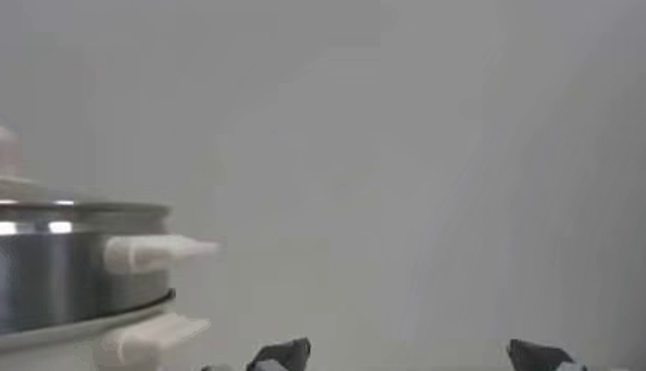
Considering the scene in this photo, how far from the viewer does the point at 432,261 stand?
0.682 meters

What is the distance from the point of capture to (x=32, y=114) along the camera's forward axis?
74.4 cm

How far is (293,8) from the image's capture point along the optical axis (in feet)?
2.329

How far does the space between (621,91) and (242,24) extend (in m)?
0.508

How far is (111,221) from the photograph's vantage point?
372 mm

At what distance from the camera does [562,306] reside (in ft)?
2.179

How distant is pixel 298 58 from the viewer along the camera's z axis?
2.322 ft

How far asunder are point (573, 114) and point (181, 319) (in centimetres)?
54.7

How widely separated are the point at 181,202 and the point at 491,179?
1.350 ft

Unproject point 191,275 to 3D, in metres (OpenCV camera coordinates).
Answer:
(-0.173, 0.121, 0.713)

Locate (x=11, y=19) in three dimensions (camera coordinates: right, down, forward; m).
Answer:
(-0.402, -0.213, 0.751)

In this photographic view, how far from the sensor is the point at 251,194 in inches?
27.88

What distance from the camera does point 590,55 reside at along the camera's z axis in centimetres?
66.8

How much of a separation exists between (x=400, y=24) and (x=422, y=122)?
0.426ft

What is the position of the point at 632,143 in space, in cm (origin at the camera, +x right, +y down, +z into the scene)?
(41.4, -5.8, 66.1)

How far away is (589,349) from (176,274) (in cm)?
56.6

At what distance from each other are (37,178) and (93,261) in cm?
44.9

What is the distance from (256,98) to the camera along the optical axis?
713 mm
